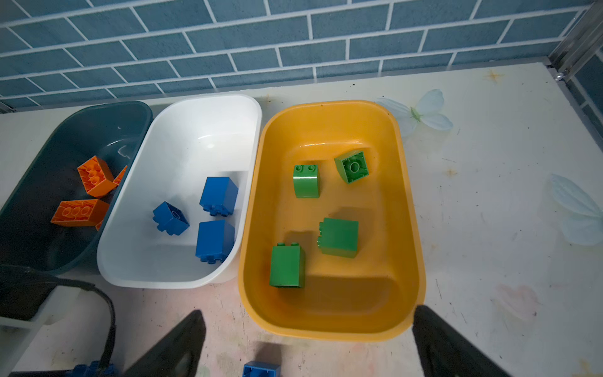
(1) Considering the location of the yellow tub at (409, 228), what displacement along the camera's left/right, up/down and forward/back would the orange bricks at (94, 176) need to reach it? (Unit: centimetres)
Solution: Right 42.9 cm / down 5.8 cm / back 13.3 cm.
(2) Based on the photo, is the yellow tub at (409, 228) narrow enough to grip with fingers that open to 6.8 cm? True or false?
Solution: False.
